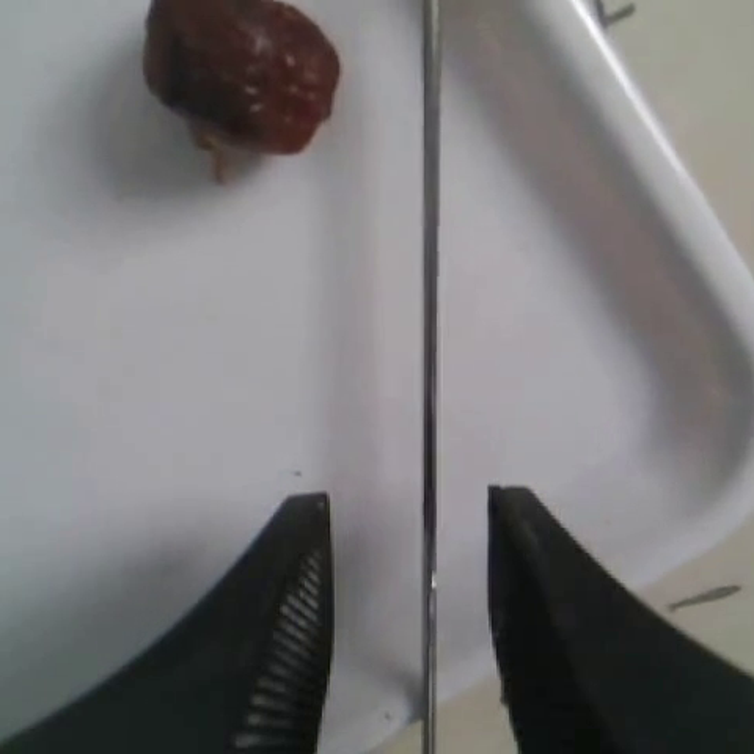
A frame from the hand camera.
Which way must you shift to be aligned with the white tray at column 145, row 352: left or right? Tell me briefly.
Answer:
For the white tray, it's left.
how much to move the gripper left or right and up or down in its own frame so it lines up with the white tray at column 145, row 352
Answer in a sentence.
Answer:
The gripper should go 44 mm to the left and 24 mm up.
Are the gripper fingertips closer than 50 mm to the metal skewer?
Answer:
Yes
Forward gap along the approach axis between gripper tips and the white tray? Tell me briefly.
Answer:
22 mm from the fingertips.
